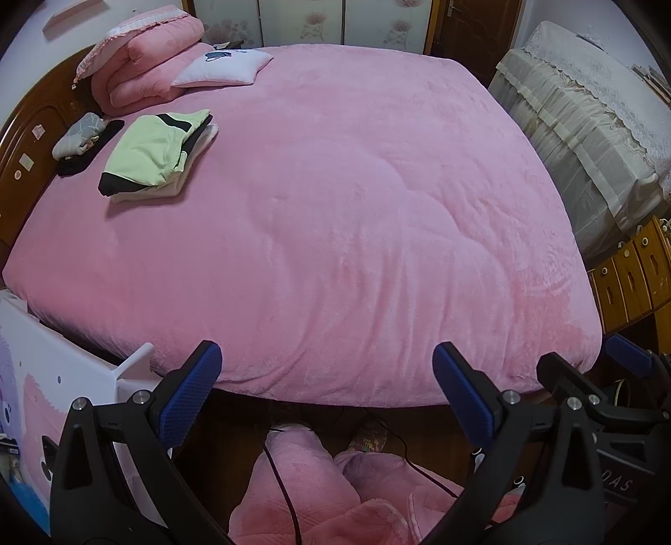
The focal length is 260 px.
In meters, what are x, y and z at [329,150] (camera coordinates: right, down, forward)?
(-0.011, -0.328, 0.652)

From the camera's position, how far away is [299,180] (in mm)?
590

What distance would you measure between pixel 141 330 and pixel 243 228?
0.312m

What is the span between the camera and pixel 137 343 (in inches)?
15.40

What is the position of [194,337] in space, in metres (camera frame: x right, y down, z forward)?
(-0.254, 0.123, 0.410)

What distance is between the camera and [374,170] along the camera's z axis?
0.613 meters

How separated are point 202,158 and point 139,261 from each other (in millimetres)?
357

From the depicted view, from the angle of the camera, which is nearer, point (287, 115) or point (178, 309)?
point (178, 309)

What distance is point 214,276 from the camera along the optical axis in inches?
18.39

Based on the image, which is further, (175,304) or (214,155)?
(214,155)

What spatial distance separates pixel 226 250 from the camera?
0.493m

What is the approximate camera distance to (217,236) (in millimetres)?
509

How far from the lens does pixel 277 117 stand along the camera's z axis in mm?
739

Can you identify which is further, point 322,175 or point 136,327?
point 322,175

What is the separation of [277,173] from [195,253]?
0.918 feet

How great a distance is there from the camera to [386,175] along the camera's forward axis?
0.609 meters

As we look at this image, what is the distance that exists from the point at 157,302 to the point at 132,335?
95 millimetres
